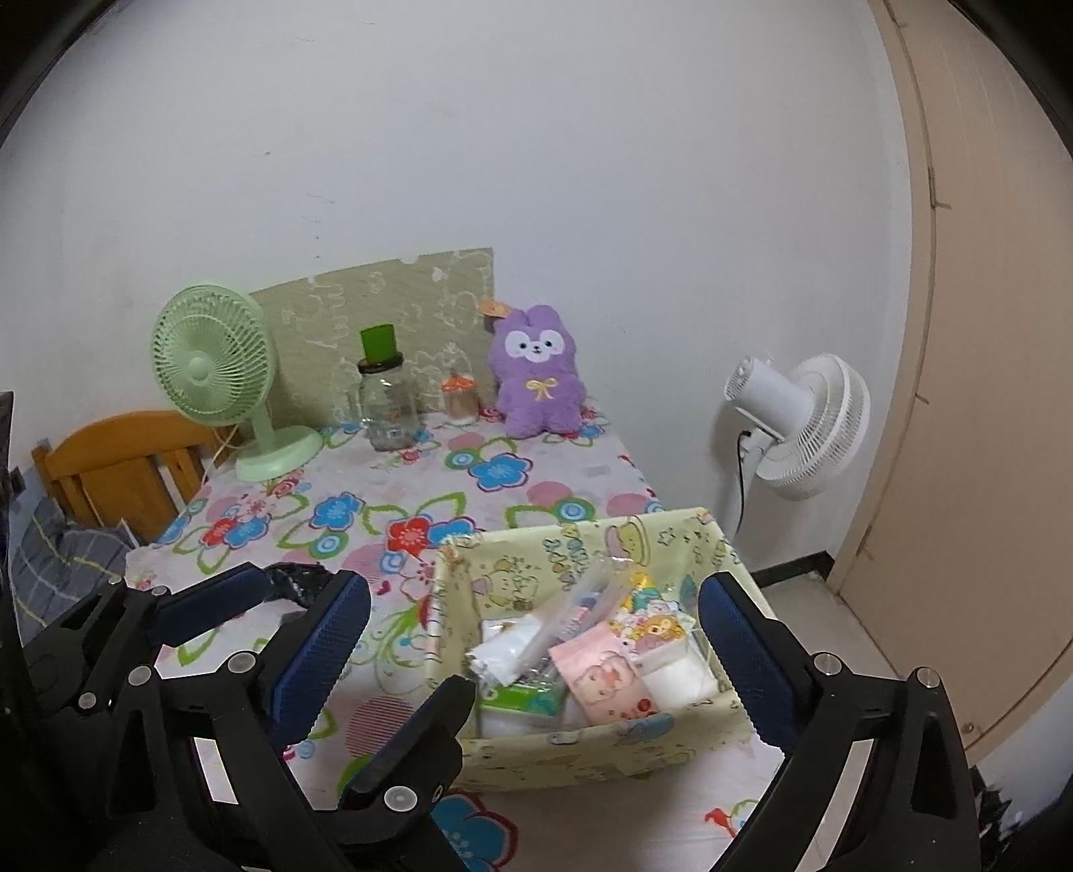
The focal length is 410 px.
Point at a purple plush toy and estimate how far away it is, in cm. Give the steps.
Location: (530, 358)
Edge pixels: (498, 380), (575, 364)
Size in pixels = √((575 − 498)² + (380 − 364)²) = 79 px
Real size ≈ 12.1 cm
Depth = focal length × real size / size in pixels = 410 × 12.1 / 79 = 62.8 cm
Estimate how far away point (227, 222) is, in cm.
50.0
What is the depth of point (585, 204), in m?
0.60
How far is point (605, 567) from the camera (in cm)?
27.4
